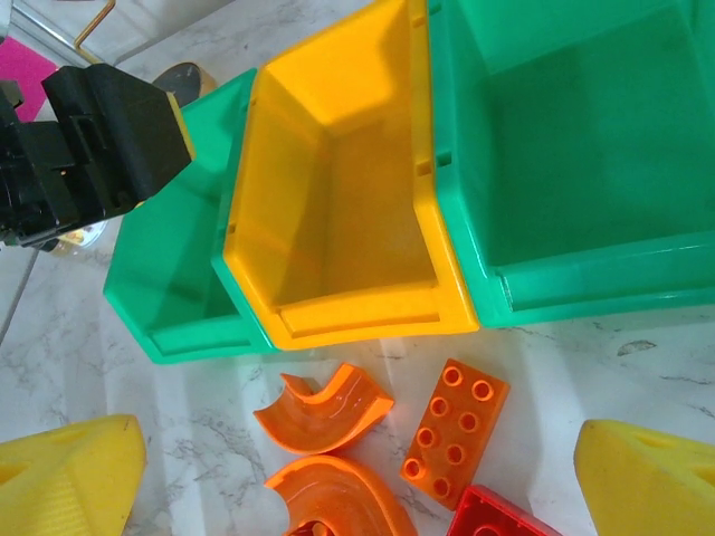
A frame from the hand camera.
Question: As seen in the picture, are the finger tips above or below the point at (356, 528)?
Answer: above

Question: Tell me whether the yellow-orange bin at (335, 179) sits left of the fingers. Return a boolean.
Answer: true

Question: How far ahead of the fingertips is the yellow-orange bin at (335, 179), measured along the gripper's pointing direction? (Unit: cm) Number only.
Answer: 24.7

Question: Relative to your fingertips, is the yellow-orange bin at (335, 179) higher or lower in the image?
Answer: higher

